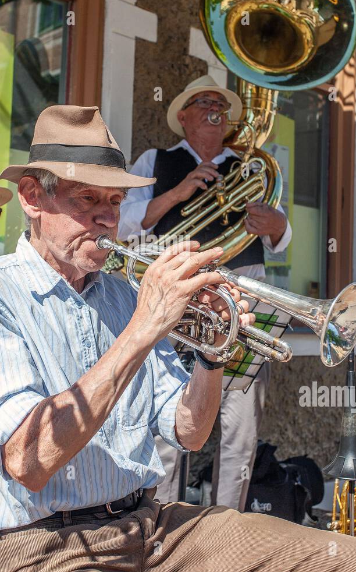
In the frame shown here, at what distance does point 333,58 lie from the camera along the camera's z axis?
3.90 metres

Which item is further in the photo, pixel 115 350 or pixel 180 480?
pixel 180 480

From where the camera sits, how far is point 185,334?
1928 mm

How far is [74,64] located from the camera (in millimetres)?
3964

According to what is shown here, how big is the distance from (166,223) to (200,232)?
0.17m

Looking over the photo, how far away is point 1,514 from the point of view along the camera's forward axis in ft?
5.16

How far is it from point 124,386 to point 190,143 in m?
2.47

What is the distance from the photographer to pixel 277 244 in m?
3.70

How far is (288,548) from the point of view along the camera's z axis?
1.74 m

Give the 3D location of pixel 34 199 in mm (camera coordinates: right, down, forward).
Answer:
(-385, -231, 1888)

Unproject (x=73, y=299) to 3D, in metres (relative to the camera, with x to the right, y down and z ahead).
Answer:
(-0.27, 0.04, 1.85)

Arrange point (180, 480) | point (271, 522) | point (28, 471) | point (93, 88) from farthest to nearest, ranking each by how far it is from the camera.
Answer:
point (93, 88) > point (180, 480) > point (271, 522) > point (28, 471)

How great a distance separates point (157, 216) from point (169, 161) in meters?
0.44

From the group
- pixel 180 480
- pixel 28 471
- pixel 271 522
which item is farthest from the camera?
pixel 180 480

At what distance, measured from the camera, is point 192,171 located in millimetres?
3521

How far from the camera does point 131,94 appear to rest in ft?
13.1

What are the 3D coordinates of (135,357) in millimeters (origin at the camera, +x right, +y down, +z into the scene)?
(-94, 157, 1557)

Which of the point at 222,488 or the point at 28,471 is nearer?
the point at 28,471

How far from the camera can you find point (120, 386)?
5.01 feet

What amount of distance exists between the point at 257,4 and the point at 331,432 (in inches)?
117

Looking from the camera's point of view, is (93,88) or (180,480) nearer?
(180,480)

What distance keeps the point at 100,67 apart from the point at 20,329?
8.61 feet

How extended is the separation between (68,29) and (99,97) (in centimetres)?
44
